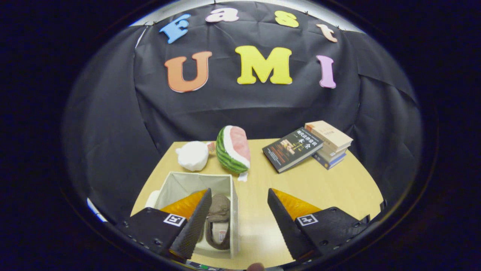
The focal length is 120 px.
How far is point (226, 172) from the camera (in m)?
0.52
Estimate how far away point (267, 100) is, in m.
0.73
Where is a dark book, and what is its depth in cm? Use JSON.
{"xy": [291, 149], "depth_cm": 53.5}
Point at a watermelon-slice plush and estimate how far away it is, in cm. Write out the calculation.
Location: (233, 151)
Edge pixels: (216, 152), (249, 152)
Size in pixels = 249 - 216 = 33 px
Physical size ~ 13.6 cm
Depth = focal length * physical size / size in pixels = 120 * 13.6 / 33 = 49.5 cm
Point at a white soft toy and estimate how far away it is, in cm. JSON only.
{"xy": [192, 153], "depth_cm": 48.0}
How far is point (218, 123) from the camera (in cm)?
79.7
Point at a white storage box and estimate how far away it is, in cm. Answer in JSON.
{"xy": [182, 183], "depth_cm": 32.6}
